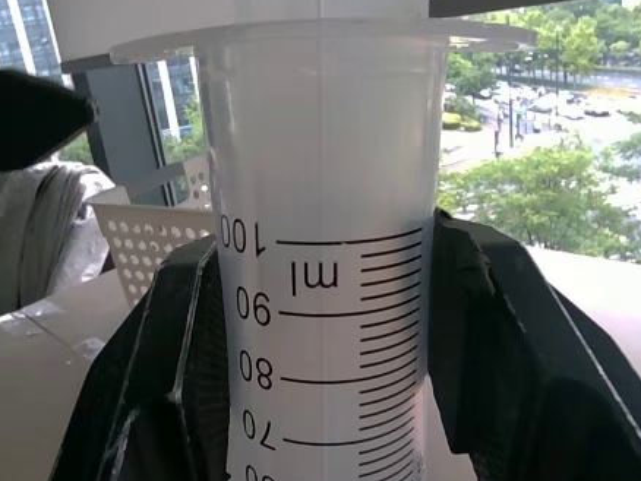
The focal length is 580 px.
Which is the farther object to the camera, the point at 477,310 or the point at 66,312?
the point at 66,312

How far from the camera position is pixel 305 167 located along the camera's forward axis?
7.6 centimetres

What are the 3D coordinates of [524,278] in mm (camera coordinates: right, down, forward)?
(25, 5, 75)

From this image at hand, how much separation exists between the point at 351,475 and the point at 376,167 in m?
0.048

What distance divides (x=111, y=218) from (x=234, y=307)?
0.377 meters

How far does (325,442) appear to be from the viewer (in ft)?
0.290

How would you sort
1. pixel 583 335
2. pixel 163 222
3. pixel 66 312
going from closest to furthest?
pixel 583 335, pixel 163 222, pixel 66 312

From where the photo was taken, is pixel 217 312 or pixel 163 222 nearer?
pixel 217 312

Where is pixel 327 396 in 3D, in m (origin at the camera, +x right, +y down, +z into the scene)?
(0.001, 0.023, 0.085)

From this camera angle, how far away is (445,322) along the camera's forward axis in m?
0.084

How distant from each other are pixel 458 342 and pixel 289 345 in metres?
0.023

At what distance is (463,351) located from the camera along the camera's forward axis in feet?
0.257

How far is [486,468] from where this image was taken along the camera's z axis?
0.255ft

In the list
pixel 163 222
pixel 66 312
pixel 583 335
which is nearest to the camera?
pixel 583 335

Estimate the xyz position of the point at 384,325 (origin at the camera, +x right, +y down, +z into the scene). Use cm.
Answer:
(0.9, 1.2, 8.4)

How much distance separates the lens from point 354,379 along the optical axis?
85 mm

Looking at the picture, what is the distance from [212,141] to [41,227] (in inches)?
42.49

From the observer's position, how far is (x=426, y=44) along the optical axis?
76 millimetres

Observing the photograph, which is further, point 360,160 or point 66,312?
point 66,312

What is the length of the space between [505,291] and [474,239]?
0.51 inches

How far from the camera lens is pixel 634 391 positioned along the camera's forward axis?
66 millimetres

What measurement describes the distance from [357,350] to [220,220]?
1.08 inches

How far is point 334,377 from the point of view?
0.084 meters
